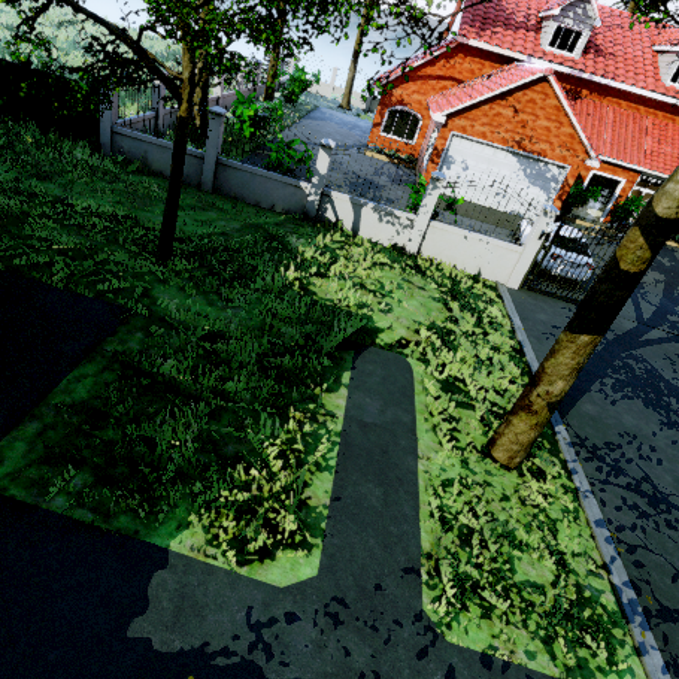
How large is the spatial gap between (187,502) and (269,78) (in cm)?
2671

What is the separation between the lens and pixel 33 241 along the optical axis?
361 inches

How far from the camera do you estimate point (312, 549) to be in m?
5.82

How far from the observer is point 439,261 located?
14.6 metres

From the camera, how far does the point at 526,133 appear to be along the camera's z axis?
770 inches

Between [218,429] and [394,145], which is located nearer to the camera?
[218,429]

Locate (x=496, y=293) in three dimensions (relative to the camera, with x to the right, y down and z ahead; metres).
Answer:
(4.60, -1.40, 14.38)

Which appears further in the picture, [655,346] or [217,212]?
[655,346]

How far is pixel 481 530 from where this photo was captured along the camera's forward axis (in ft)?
22.4

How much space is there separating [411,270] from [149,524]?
32.5 ft

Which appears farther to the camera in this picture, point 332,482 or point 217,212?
point 217,212

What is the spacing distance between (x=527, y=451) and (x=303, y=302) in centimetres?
502

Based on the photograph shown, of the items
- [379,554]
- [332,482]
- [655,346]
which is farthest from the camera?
[655,346]

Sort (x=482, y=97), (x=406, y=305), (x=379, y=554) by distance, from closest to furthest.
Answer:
(x=379, y=554)
(x=406, y=305)
(x=482, y=97)

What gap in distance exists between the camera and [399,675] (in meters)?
5.00

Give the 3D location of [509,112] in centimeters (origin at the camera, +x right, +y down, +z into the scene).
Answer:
(680, -917, 1922)

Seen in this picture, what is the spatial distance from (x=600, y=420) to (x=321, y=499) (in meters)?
6.71

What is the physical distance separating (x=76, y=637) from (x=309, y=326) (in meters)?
6.16

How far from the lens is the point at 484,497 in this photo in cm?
731

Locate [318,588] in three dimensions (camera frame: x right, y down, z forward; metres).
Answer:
(-0.25, 2.77, 5.45)

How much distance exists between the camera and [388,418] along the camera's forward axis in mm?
8157

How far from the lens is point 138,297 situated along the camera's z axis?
889 cm

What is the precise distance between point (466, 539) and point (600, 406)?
18.7 ft
